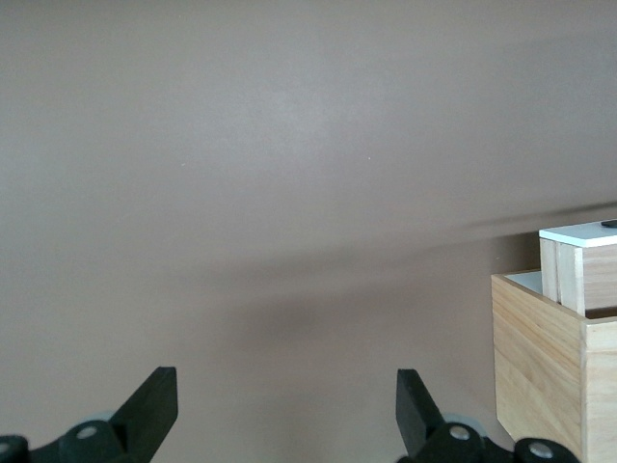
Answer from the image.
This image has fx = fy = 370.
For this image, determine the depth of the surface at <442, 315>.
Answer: ~0.601 m
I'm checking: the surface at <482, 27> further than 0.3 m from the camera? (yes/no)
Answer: yes
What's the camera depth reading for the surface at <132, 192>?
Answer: ~0.557 m
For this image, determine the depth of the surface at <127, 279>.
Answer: ~0.581 m
